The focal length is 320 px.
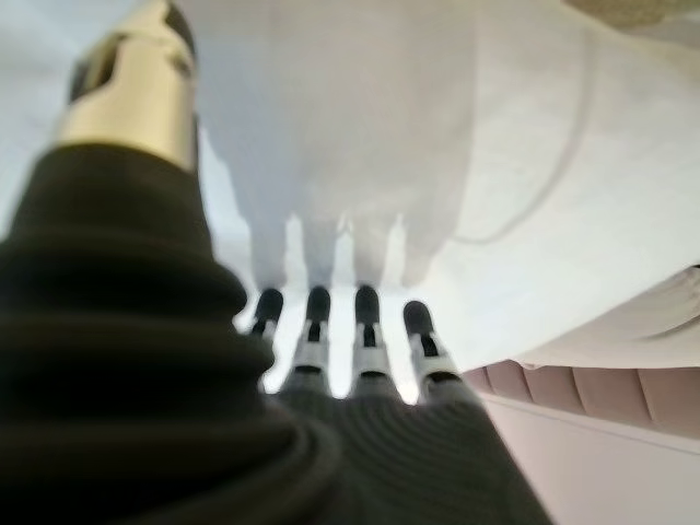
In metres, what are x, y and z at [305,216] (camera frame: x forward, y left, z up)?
(0.126, 0.006, 0.020)

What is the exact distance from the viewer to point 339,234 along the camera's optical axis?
0.428ft

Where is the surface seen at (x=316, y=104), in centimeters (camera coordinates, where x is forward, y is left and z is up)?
(10.3, 0.1, 5.2)

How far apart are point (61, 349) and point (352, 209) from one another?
100 millimetres

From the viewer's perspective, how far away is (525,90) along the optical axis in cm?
10.3

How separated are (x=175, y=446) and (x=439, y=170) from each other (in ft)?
0.37

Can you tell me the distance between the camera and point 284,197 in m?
0.12

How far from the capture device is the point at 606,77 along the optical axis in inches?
3.94

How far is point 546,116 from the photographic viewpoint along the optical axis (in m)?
0.11

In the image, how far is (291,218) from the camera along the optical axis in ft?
0.42

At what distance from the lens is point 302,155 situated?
112 mm

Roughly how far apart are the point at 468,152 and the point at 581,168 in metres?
0.04

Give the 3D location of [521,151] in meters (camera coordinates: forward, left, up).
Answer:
(0.114, -0.071, 0.041)

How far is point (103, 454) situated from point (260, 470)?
0.02m

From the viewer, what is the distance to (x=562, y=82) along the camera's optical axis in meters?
0.10

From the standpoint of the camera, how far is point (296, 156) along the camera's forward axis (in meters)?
0.11

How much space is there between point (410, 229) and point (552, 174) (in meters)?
0.05

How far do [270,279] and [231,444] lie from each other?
98 millimetres
